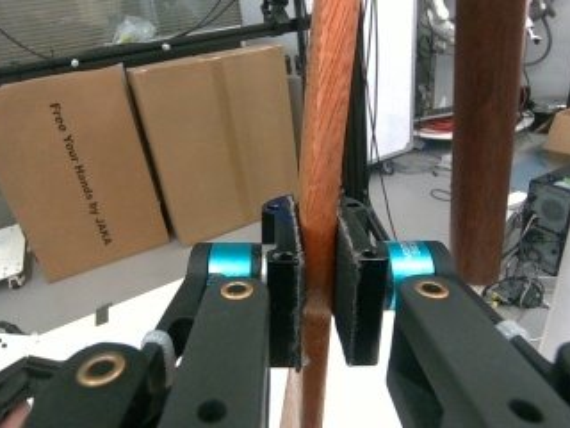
the darker wooden handle seen at column 485, row 134 depth: 11 cm
shallower of pixel column 410, row 79 and the reddish handle seen at column 326, row 134: the reddish handle seen at column 326, row 134
which farther pixel column 291, row 61 or pixel column 40, row 245: pixel column 291, row 61
direct distance the reddish handle seen at column 326, row 134–pixel column 410, row 79: 269 cm
pixel column 136, row 107 distance to camera: 184 cm
depth to pixel column 403, row 207: 220 cm
